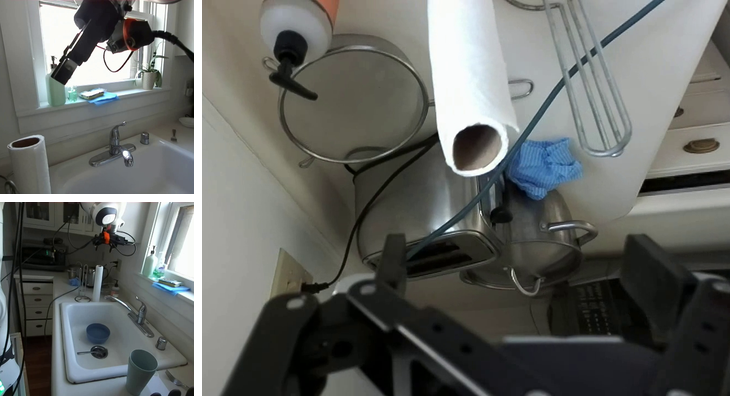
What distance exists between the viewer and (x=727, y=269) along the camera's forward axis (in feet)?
3.582

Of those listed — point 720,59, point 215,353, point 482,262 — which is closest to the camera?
point 215,353

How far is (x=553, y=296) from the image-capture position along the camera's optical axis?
1.195 metres

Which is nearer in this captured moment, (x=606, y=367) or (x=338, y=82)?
(x=606, y=367)

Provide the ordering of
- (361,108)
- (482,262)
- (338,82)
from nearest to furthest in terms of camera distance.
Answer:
1. (338,82)
2. (361,108)
3. (482,262)

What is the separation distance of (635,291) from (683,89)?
0.584 meters

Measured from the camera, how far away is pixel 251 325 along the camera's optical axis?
51.6 centimetres

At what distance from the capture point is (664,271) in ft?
0.441

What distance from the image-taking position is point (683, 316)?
3.90 inches

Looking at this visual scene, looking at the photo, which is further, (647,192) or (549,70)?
(647,192)

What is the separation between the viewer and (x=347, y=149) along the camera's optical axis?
0.674 metres

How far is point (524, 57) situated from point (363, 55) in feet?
0.708

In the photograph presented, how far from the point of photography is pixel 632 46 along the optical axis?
0.561 metres

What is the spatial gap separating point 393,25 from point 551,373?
490mm

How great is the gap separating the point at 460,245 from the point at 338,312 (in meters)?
0.520

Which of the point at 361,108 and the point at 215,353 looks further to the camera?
the point at 361,108

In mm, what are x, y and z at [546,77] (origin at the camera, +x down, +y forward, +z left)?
(-173, 590, -114)

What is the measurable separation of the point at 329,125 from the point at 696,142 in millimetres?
841

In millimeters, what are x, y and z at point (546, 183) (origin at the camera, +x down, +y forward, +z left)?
(-25, 718, -139)

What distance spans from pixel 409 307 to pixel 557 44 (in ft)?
1.684

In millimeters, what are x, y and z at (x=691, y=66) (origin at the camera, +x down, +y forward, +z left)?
(-188, 597, -318)

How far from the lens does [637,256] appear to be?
15.2cm

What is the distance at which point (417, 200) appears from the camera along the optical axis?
624 mm
